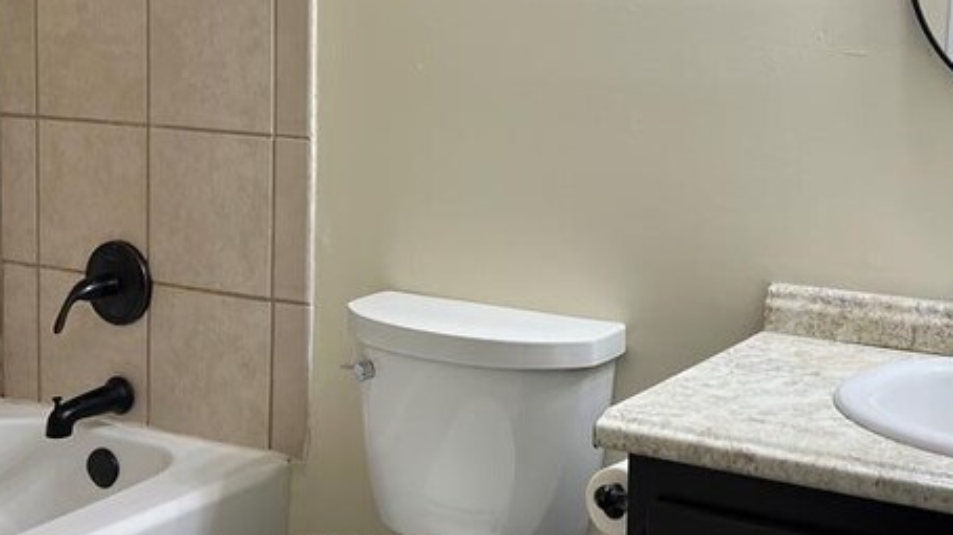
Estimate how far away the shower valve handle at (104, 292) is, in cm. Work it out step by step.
Endpoints: (61, 303), (151, 303)
True size ≈ 17.3 cm
Apparent size = 151 - 61 = 90 px
Focal length ≈ 1320 px
Depth = focal length · true size / apparent size = 1320 · 17.3 / 90 = 253.7 cm
